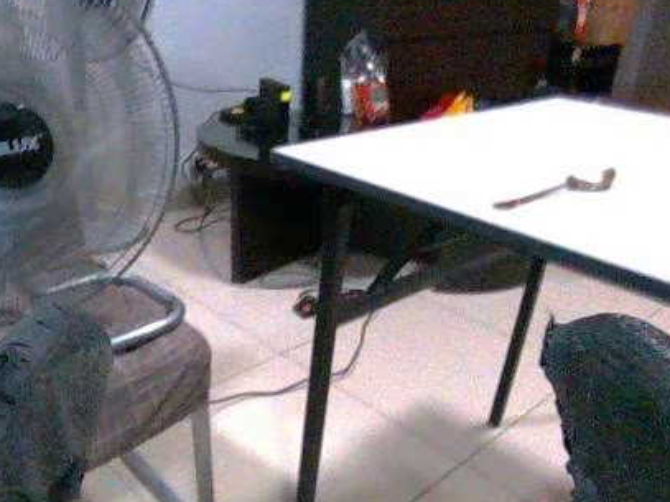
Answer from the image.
Question: Along the viewing direction, how far away is the point at x=158, y=476? Tell me briefly.
Answer: Its depth is about 1184 mm.

Question: In this picture, how far from the camera is the point at x=48, y=489? Tell me briefly.
Answer: I'd say 71 mm.

Question: Please tell me the depth of the point at x=497, y=395 as seen from the camera. Tell me briefly.
Answer: The point at x=497, y=395 sits about 1386 mm away.

Question: From where this photo was taken, how far away is the point at x=94, y=89? Tell me briefly.
Answer: 772 mm, roughly.

Question: Tell me the distance from the camera to the point at x=53, y=272. Tell me briefly.
Answer: 824 mm or so.

